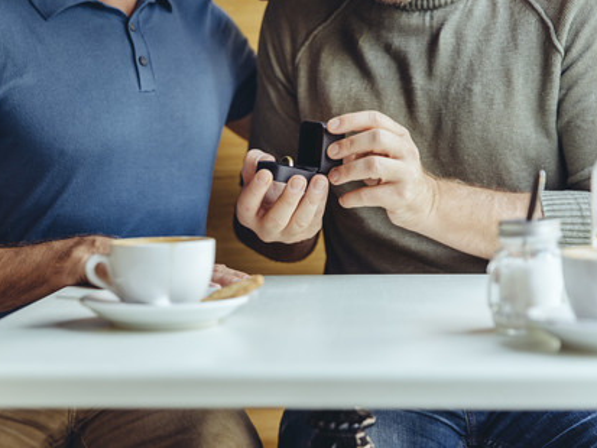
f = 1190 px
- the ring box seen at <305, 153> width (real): 0.062 m
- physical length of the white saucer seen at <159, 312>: 0.142 m
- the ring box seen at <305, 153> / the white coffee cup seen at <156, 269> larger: The white coffee cup
